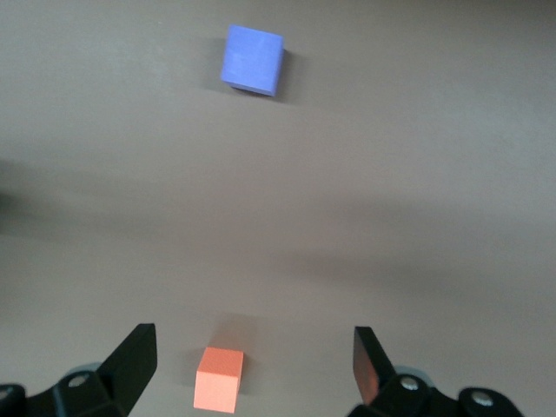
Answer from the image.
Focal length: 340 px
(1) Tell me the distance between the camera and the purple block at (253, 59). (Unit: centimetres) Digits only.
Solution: 37.3
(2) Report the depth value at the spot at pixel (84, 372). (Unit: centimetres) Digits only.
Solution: 11.2
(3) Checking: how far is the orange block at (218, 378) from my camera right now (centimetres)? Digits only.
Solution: 47.9
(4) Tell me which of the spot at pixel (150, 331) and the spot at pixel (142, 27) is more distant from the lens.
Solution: spot at pixel (142, 27)
